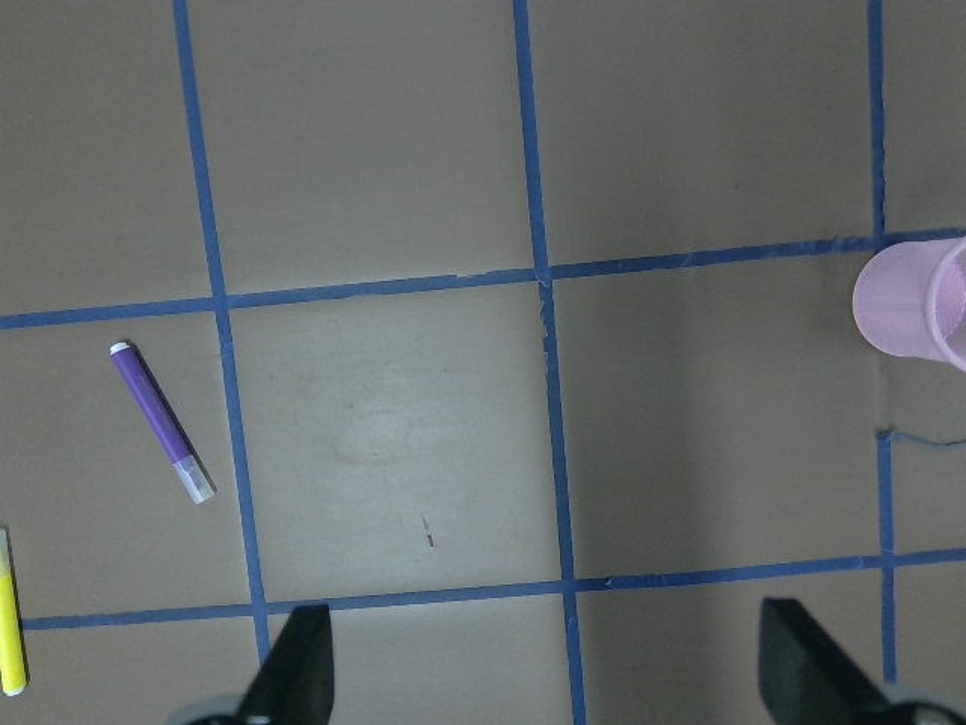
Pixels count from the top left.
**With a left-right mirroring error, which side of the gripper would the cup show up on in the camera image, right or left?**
Left

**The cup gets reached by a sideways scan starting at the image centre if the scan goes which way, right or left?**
Right

